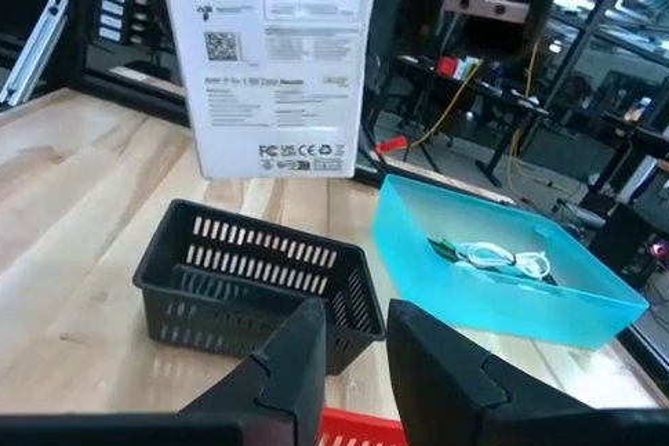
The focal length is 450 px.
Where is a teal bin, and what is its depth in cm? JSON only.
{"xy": [577, 312], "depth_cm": 43.3}
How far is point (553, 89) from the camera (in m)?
4.378
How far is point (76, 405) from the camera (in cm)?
23.4
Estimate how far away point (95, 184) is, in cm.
42.2
